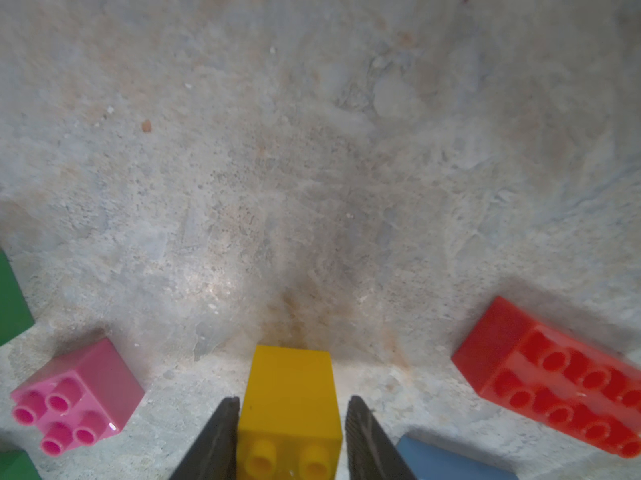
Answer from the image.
**Measure how much further back pixel 283,245 is relative to pixel 327,415. Roughly is fine. Answer in a sentence.**
Pixel 283,245 sits 1 inch further back.

**Measure how much further back pixel 26,459 is relative to pixel 425,155. Roughly is fine. Answer in a sentence.**
Pixel 26,459 sits 1 inch further back.

**Give me the range from the camera to pixel 398,349. Roughly is fine. Answer in a sentence.**
The depth is 5 inches.

**Estimate the distance from the camera to pixel 355,410. Roughly is fine. Tell me briefly.**
Around 3 inches.

**What distance separates pixel 300,348 from the camera? Roughly is fine. Answer in a sentence.**
The camera is 4 inches from pixel 300,348.

**Can you estimate how far pixel 327,415 is from pixel 283,245? Roughly is fine. Tell me briefly.**
2 inches or so.

**Length of the straight line joining pixel 425,155 and pixel 355,410? Roughly is fine. Tell me briefly.**
Somewhere around 3 inches.

